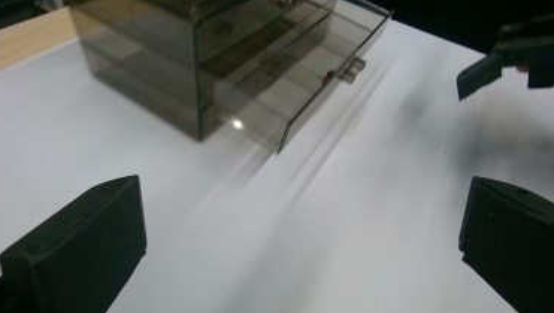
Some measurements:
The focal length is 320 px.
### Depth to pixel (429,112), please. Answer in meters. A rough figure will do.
approximately 0.34 m

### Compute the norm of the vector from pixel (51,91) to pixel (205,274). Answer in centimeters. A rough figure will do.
approximately 22 cm

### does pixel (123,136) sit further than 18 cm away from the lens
yes

